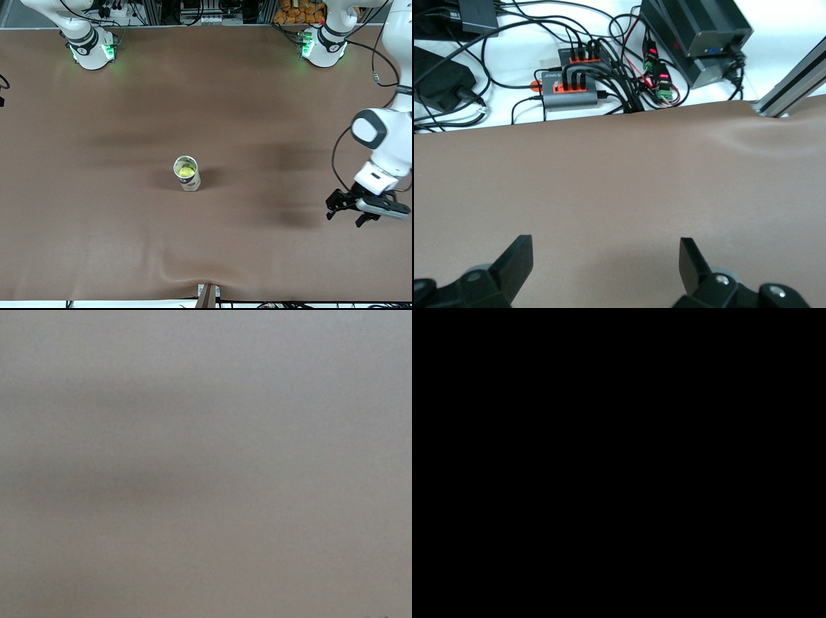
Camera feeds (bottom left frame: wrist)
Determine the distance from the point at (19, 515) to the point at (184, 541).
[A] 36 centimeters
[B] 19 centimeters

[B] 19 centimeters

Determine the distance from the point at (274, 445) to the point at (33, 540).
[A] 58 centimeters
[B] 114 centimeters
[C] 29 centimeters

[C] 29 centimeters

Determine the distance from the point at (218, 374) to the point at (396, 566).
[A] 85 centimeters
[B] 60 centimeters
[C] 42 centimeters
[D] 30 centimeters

[D] 30 centimeters

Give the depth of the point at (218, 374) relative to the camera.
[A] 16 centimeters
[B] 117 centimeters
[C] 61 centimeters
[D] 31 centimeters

[C] 61 centimeters

